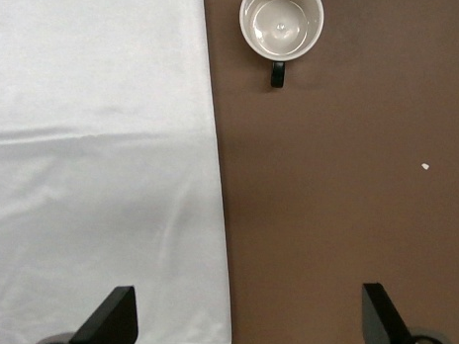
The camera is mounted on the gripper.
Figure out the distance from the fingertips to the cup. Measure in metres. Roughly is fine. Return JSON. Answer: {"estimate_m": 0.42}
